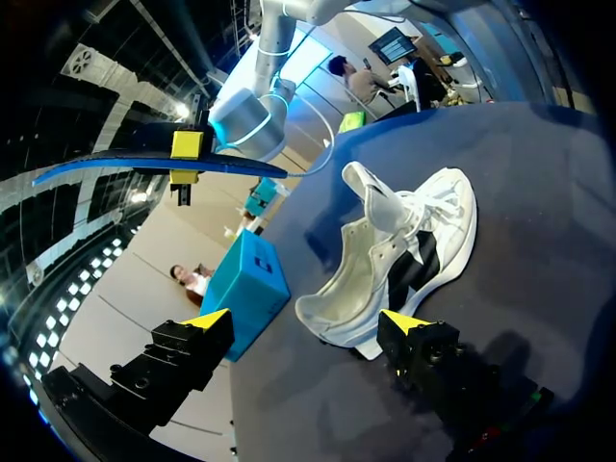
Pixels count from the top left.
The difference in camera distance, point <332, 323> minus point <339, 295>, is -0.043 m.
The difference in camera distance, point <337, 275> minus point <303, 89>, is -1.577 m.
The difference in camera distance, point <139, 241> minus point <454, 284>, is 1.728 m.
